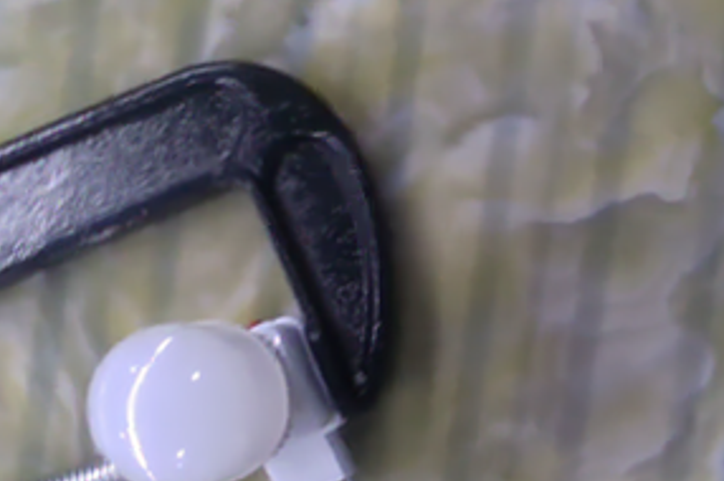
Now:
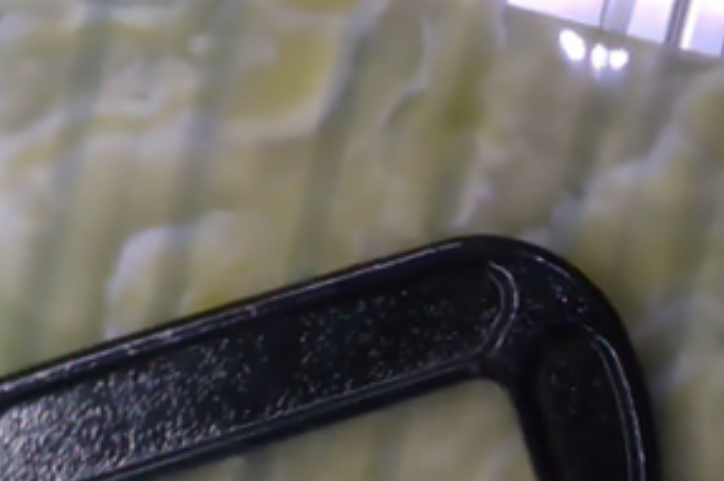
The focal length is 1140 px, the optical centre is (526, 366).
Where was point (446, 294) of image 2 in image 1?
[192, 115]
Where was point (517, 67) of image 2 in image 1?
out of view
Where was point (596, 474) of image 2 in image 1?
[332, 258]
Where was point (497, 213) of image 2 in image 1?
[236, 47]
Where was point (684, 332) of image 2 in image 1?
[411, 135]
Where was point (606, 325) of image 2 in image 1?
[328, 128]
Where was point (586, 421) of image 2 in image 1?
[319, 213]
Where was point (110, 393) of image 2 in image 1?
out of view
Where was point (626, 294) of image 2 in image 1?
[355, 107]
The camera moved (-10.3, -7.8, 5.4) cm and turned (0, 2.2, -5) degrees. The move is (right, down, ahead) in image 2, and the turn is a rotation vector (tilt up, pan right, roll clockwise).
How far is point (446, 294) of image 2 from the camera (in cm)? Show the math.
Same point in image 1: (192, 115)
Lens distortion: small
Corrected for the turn = (192, 115) rotated by (0, -2.2, 5) degrees = (168, 82)
Shift in x = 168 − 446 = -278 px
Pixels from centre = 168 − 526 = -358 px
Depth = (focal length × move right − pixels from centre × move ahead) / shift = (1140 × (-10.3) − (-358) × 5.4) / (-278) = (-11742 − (-1933.2)) / (-278) = -9808.8 / (-278) = 35.3 cm
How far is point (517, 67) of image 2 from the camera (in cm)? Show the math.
Same point in image 1: out of view, so can't triangulate
Estimated depth ≈ 36.3 cm
